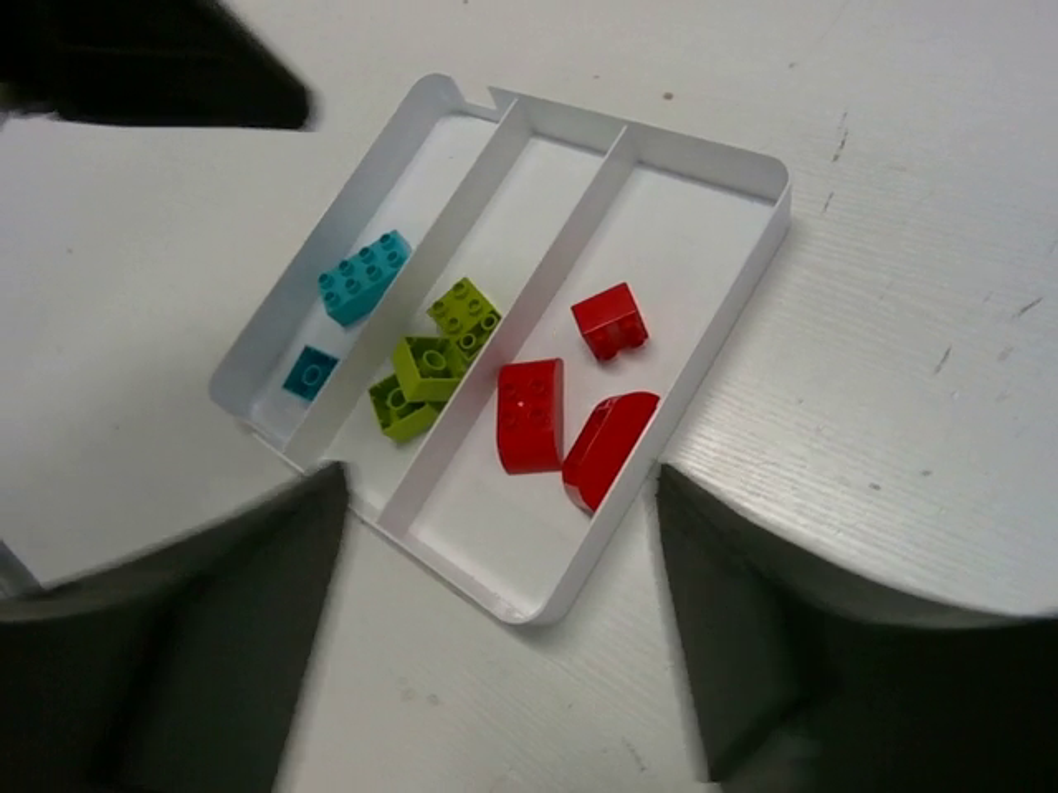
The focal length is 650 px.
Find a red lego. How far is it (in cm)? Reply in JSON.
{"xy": [531, 387], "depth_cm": 34.3}
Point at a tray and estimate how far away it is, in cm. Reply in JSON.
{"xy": [541, 199], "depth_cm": 40.7}
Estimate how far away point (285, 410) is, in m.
0.421
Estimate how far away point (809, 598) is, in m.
0.075
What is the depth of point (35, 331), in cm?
54.9
